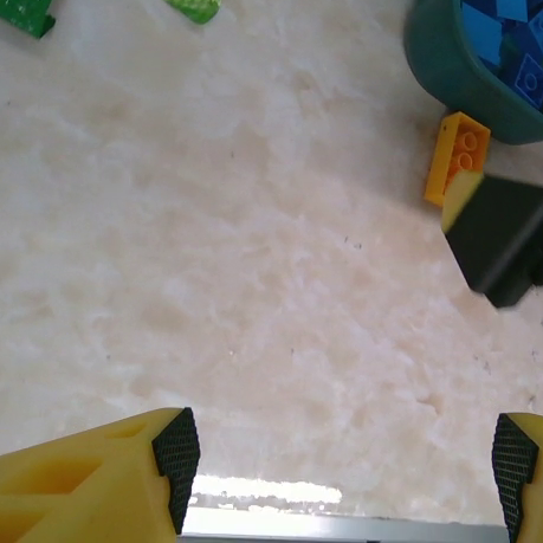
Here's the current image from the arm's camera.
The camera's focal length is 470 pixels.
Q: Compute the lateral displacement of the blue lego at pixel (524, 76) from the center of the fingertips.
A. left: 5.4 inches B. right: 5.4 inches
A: B
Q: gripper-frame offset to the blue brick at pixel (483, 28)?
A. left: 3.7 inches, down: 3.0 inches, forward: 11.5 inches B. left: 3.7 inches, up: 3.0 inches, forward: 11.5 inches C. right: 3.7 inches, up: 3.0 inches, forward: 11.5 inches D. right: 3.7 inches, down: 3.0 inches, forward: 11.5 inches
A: C
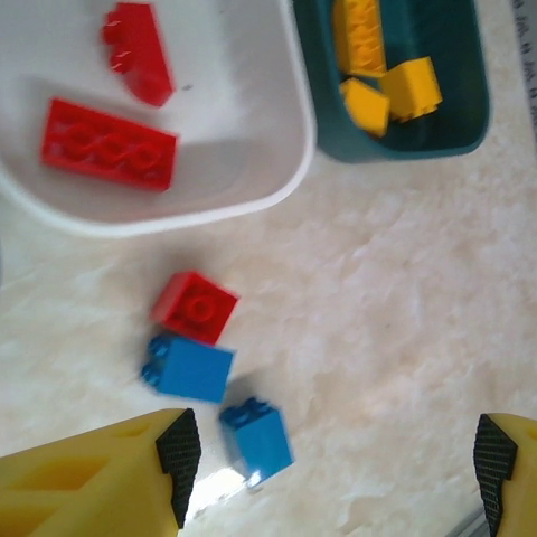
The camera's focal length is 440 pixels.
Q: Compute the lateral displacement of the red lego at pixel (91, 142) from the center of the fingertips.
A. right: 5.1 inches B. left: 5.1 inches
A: B
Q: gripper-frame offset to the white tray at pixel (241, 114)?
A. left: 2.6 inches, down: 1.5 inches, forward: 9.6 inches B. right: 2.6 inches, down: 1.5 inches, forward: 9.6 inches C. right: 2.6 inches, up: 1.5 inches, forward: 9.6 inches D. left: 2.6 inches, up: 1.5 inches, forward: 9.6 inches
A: D
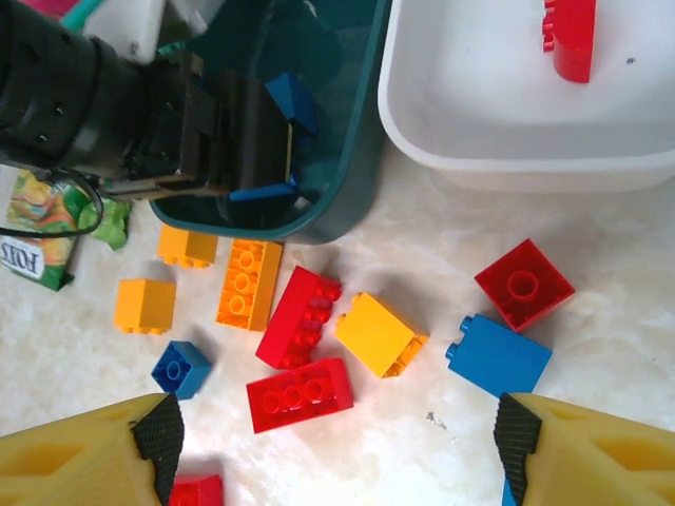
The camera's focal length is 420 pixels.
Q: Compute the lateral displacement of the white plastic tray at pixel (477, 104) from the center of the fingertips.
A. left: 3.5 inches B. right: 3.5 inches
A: B
